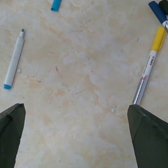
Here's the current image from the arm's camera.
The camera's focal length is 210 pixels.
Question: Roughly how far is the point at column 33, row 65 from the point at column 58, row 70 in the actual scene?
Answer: 1.8 inches

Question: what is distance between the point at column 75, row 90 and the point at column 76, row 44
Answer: 3.1 inches

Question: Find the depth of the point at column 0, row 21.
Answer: 15.6 inches

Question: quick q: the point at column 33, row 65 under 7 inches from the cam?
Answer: no

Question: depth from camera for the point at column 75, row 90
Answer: 13.5 inches

